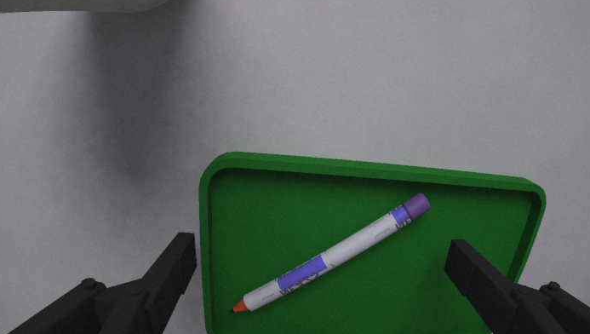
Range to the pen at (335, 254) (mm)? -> Around 131 mm.
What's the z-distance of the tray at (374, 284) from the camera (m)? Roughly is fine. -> 0.15 m.
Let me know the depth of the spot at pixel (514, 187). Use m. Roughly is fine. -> I'd estimate 0.13 m.
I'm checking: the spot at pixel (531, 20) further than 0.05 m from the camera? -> yes
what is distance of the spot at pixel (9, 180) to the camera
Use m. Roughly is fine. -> It's roughly 0.13 m from the lens.
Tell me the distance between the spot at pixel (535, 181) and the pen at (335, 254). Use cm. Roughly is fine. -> Best guess: 11 cm.
